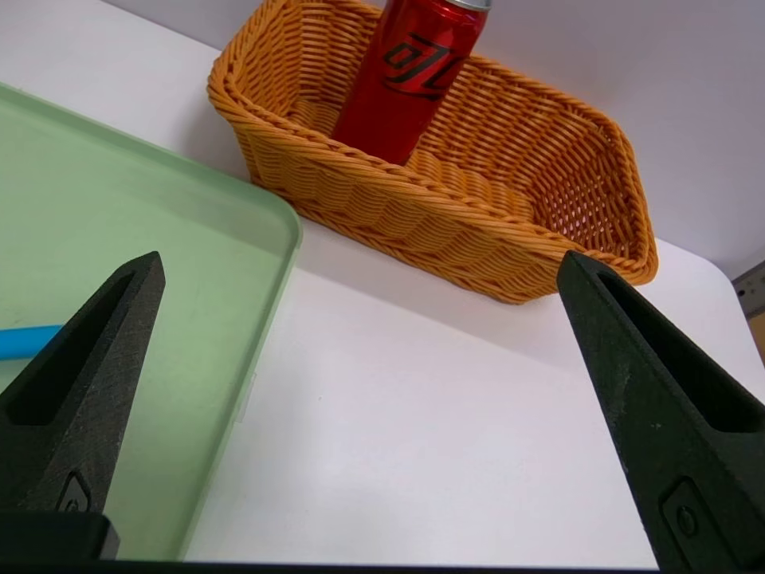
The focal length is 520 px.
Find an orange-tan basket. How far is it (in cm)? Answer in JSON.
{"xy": [513, 190], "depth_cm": 44.7}
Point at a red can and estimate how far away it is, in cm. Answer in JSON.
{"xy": [428, 30], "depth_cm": 27.6}
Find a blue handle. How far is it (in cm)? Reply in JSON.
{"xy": [10, 344], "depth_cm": 24.0}
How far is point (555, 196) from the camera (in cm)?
42.9
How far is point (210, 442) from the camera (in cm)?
25.7
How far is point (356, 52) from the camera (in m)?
0.418
